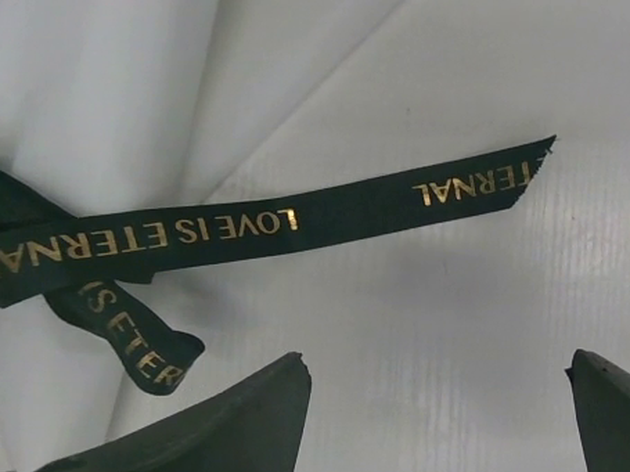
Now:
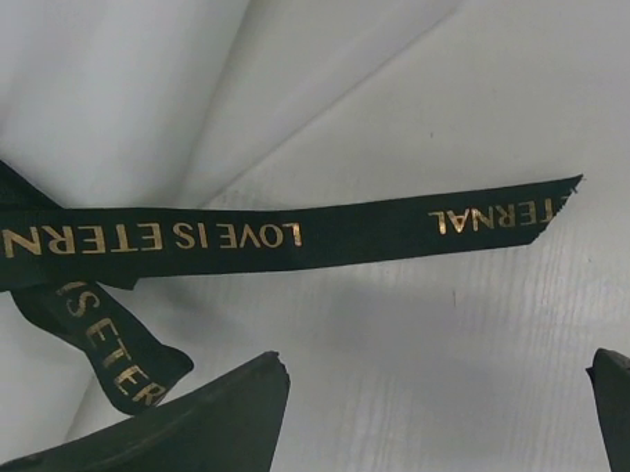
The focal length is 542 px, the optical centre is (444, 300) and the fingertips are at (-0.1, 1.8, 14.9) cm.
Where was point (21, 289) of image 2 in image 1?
[49, 292]
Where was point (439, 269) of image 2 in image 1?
[427, 239]
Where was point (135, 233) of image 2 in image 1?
[141, 233]
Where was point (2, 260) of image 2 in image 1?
[29, 268]
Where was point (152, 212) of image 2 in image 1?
[156, 213]
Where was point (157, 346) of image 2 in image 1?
[169, 333]
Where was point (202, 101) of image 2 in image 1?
[191, 104]
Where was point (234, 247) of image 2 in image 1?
[234, 236]
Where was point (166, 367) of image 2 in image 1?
[181, 351]
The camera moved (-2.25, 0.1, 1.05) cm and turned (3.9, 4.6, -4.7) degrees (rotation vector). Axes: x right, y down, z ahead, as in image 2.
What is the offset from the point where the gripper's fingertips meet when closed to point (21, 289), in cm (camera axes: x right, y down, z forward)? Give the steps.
Match in image 1: (49, 292)
Lens distortion: small
Without the rotation = (49, 292) rotated by (-3.9, -4.6, 4.7) degrees = (-21, 293)
Parallax in x = -21 - 21 = -42 px
Pixels from centre = -21 - 444 = -465 px
Depth = (focal length * move right - pixels from centre * move ahead) / parallax = (542 * (-2.25) - (-465) * 1.05) / (-42) = (-1219.5 - (-488.25)) / (-42) = -731.25 / (-42) = 17.4 cm
Right of the camera ≈ -13.8 cm
Down from the camera ≈ -0.4 cm
From the fingertips = (right, down, depth) - fingertips = (-13.8, -0.4, 17.4) - (-0.1, 1.8, 14.9) = (-13.7, -2.2, 2.5) cm
Would closing now pinch that exact spot? no
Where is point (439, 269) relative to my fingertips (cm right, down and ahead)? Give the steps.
Match in image 1: (427, 239)
Lens distortion: small
Without the rotation = (427, 239) rotated by (-3.9, -4.6, 4.7) degrees = (387, 273)
Parallax in x = 387 - 439 = -52 px
Pixels from centre = 387 - 444 = -57 px
Depth = (focal length * move right - pixels from centre * move ahead) / parallax = (542 * (-2.25) - (-57) * 1.05) / (-52) = (-1219.5 - (-59.85)) / (-52) = -1159.65 / (-52) = 22.3 cm
Right of the camera = (x - centre x) * depth / focal length = (439 - 444) * 22.3 / 542 = -0.2 cm
Down from the camera = (y - centre y) * depth / focal length = (269 - 300) * 22.3 / 542 = -1.3 cm
From the fingertips = (right, down, depth) - fingertips = (-0.2, -1.3, 22.3) - (-0.1, 1.8, 14.9) = (-0.1, -3.1, 7.4) cm
Would closing now pinch that exact spot? no
